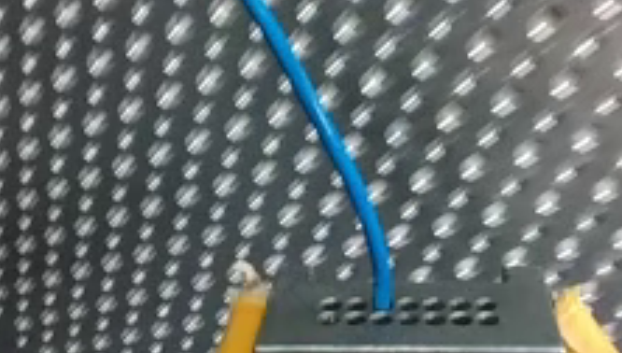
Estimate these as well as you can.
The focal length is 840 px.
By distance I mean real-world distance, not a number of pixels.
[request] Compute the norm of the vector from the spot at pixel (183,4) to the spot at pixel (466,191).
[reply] roughly 0.116 metres
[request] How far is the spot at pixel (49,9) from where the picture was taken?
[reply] roughly 0.318 metres
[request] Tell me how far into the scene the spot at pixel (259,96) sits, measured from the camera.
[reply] roughly 0.303 metres
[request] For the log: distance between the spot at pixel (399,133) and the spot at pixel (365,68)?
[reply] roughly 0.026 metres
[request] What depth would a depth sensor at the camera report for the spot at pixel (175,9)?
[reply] roughly 0.297 metres
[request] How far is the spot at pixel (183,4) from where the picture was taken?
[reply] roughly 0.294 metres
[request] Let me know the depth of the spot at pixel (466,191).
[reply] roughly 0.291 metres
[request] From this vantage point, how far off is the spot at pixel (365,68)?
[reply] roughly 0.279 metres
